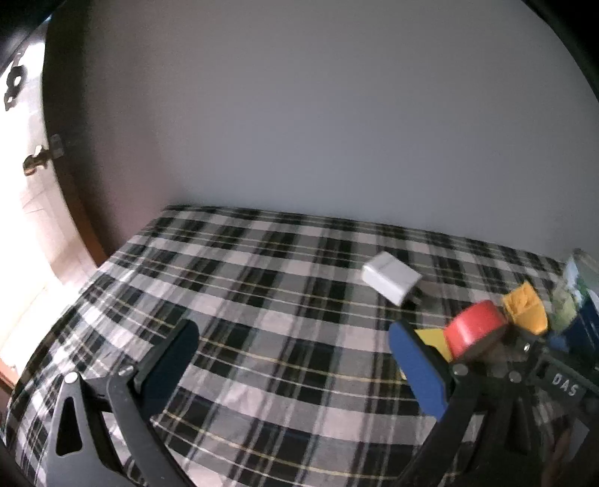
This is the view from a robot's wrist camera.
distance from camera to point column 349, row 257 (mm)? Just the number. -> 246
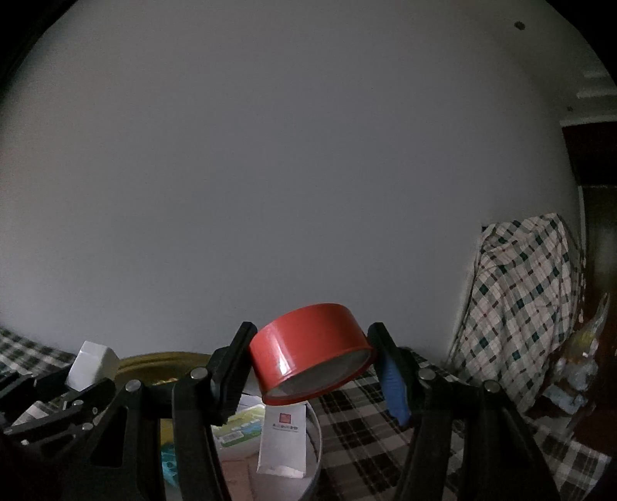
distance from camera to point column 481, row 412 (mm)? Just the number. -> 51
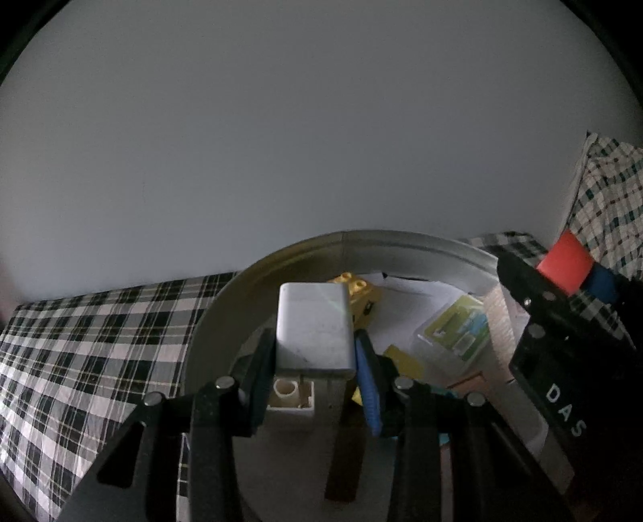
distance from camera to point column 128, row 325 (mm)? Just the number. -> 224
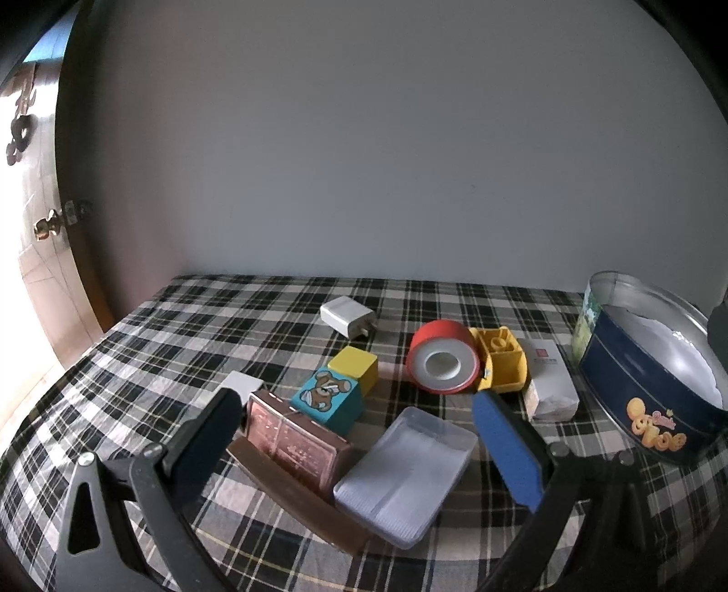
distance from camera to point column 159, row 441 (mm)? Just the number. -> 165
